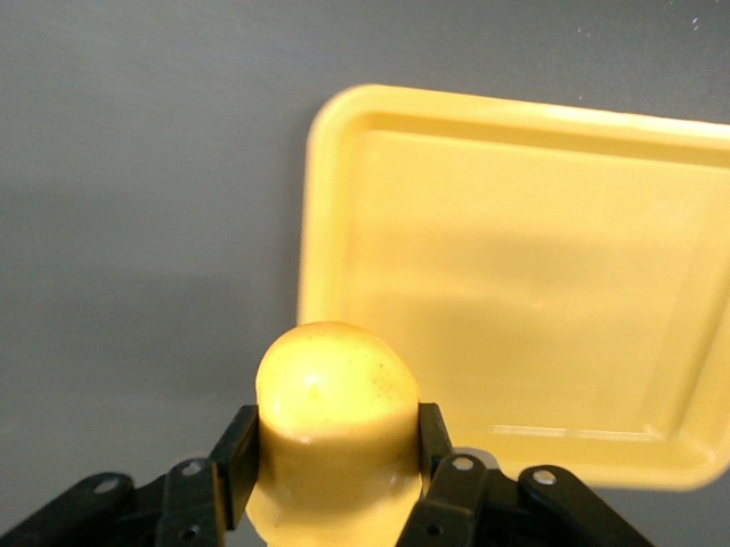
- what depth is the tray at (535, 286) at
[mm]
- 309 mm.
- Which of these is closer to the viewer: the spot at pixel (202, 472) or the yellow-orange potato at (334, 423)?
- The spot at pixel (202, 472).
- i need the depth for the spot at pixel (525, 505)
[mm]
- 105 mm.
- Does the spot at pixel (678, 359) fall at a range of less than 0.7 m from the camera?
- Yep.
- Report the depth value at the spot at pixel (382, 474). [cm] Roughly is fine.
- 14 cm.
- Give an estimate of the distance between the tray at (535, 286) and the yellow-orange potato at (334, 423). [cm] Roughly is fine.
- 22 cm.
